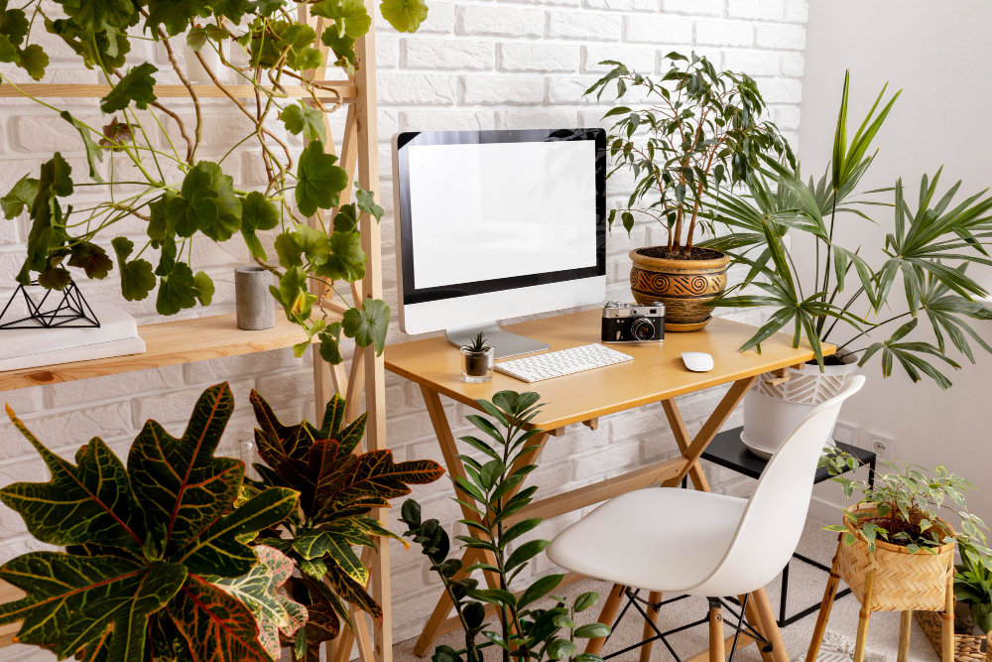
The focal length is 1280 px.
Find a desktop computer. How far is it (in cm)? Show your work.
Position in the image: (498, 228)
Edges: (401, 304), (605, 145)
Size in the image = sqrt((605 - 401)**2 + (304 - 145)**2) = 259 px
Real size ~ 52.4 cm
Depth = focal length * real size / size in the image = 1280 * 52.4 / 259 = 259.0 cm
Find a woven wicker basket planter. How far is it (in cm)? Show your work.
Position in the image: (897, 573)
Edges: (839, 560), (946, 584)
Size in the image = sqrt((946 - 839)**2 + (584 - 560)**2) = 110 px
Real size ~ 22.0 cm
Depth = focal length * real size / size in the image = 1280 * 22.0 / 110 = 256.0 cm
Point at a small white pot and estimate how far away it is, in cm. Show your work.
Position in the image: (789, 403)
Edges: (741, 438), (856, 355)
Size in the image = sqrt((856 - 741)**2 + (438 - 355)**2) = 142 px
Real size ~ 31.7 cm
Depth = focal length * real size / size in the image = 1280 * 31.7 / 142 = 285.7 cm
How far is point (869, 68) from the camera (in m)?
3.258
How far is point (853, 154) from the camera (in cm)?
280.6
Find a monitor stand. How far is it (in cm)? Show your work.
Position in the image: (495, 339)
Edges: (445, 331), (550, 348)
Size in the image = sqrt((550 - 445)**2 + (348 - 331)**2) = 106 px
Real size ~ 21.9 cm
Depth = focal length * real size / size in the image = 1280 * 21.9 / 106 = 264.5 cm
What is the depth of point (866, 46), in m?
3.254
